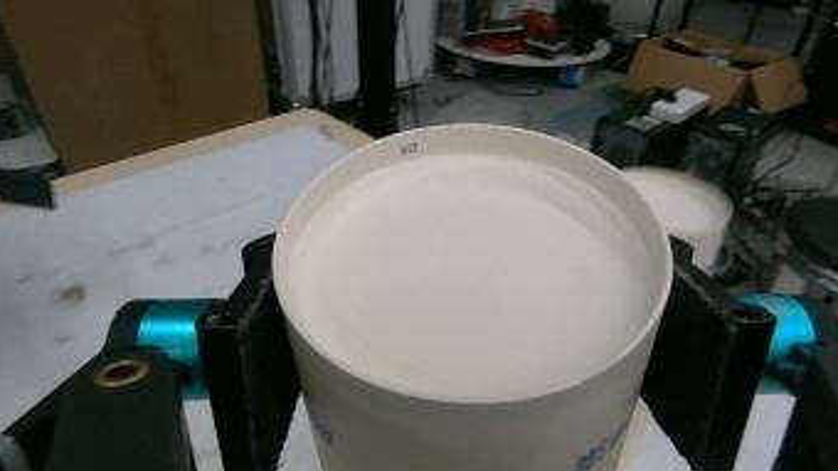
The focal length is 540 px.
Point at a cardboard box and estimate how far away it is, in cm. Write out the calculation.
Position in the image: (750, 77)
Edges: (636, 55), (804, 92)
Size in pixels = √((804 - 636)² + (92 - 55)²) = 172 px
Actual size ≈ 72.7 cm
Depth = focal length · actual size / size in pixels = 540 · 72.7 / 172 = 228.2 cm
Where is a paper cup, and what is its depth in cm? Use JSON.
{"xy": [471, 247], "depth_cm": 8.9}
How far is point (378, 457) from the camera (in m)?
0.08
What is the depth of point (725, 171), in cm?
154.7
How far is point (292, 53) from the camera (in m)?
1.91
